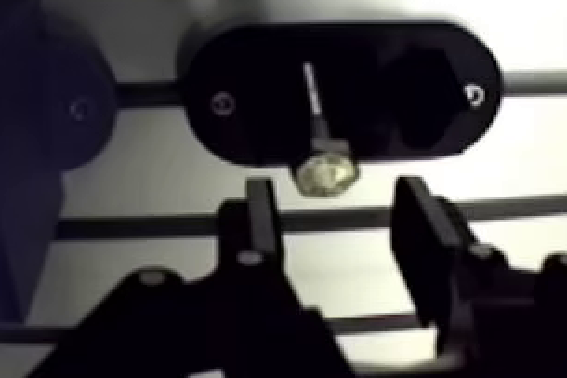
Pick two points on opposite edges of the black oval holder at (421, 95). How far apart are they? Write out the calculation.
Actual size ≈ 10.3 cm
Opposite edges: (183, 97), (502, 89)
Size in the image = √((502 − 183)² + (97 − 89)²) = 319 px
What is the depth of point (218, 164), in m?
0.241
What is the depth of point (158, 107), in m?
0.233
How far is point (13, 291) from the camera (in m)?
0.178
